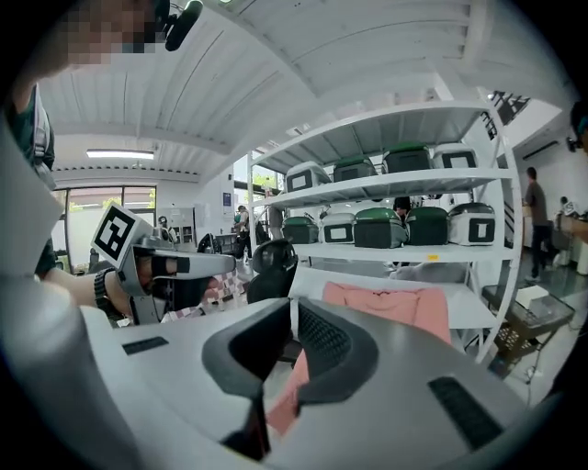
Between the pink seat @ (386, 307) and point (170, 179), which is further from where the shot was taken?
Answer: Point (170, 179) is more distant.
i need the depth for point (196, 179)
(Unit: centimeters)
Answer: Depth: 335.4 cm.
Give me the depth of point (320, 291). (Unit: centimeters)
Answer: Depth: 109.8 cm.
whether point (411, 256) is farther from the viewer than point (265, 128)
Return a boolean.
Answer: False
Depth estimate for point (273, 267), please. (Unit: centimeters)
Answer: The camera is 67.0 cm from point (273, 267).
